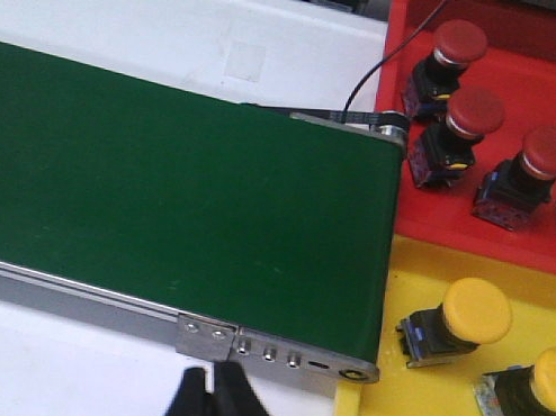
> Is the red button at 460,39 in the direction the gripper goes when it moves left in the camera image? Return JSON.
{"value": "no"}
> If the image is split into two equal columns numbered 0 and 1 from the left, which holds the red button at 460,39, column 1 or column 0? Return JSON.
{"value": "column 1"}
